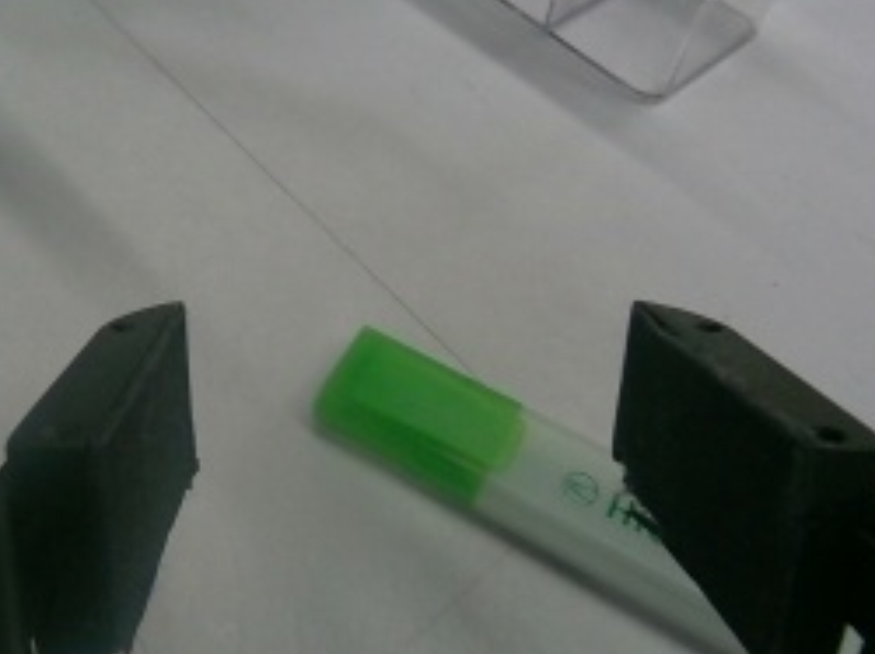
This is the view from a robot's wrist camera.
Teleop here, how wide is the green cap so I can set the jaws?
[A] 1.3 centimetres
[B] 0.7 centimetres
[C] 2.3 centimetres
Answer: C
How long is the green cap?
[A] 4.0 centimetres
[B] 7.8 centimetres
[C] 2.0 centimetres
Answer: A
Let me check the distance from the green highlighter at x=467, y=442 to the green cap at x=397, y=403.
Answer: 1.6 centimetres
